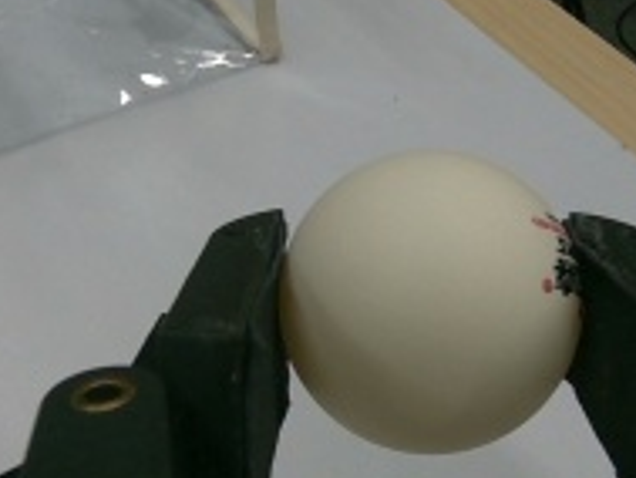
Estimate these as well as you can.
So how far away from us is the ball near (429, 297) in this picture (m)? 0.082 m
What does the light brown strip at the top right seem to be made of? It seems to be made of wood.
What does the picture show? A dark gripper holds a cream-coloured ball with red and black markings above a pale surface, with clear plastic and a wooden edge in the background.
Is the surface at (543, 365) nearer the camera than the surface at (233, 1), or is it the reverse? The surface at (543, 365)
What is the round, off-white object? A ball, probably a ping-pong ball
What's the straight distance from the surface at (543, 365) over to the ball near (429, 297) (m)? 0.016 m
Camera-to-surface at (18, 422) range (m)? 0.241 m
